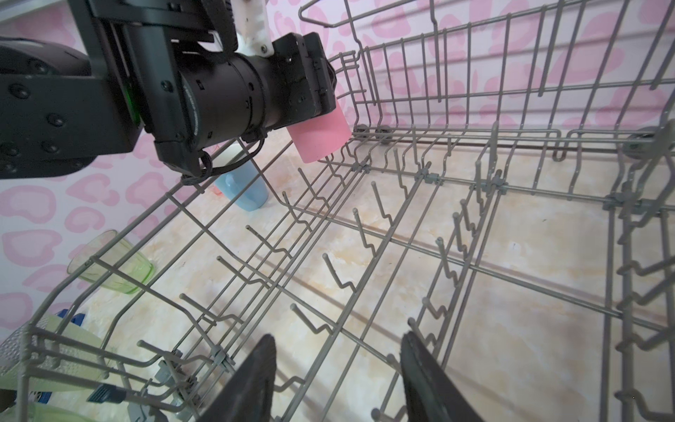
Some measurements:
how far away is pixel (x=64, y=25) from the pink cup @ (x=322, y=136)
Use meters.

0.562 m

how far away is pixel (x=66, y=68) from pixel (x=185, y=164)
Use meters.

0.066 m

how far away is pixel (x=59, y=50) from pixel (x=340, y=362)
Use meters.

0.303 m

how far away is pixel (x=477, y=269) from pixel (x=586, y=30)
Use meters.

0.316 m

